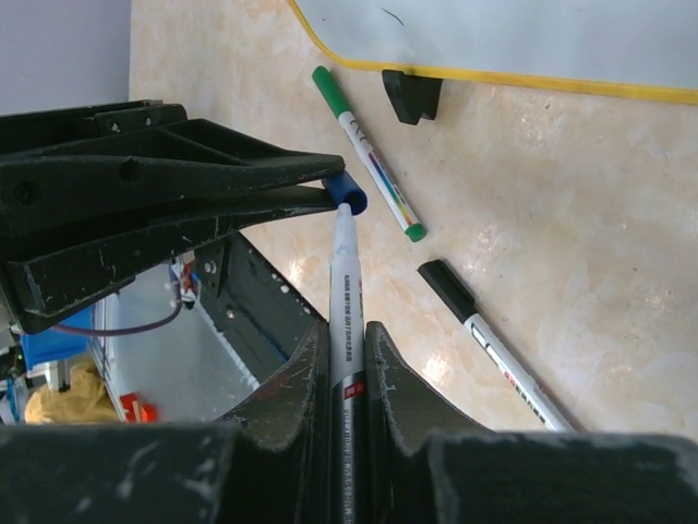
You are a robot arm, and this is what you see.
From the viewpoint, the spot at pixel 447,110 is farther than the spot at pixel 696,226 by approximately 0.082 metres.
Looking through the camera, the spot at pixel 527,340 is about 0.234 metres away.
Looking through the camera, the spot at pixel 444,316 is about 0.273 metres away.
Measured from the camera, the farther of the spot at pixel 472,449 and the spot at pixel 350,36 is the spot at pixel 350,36.
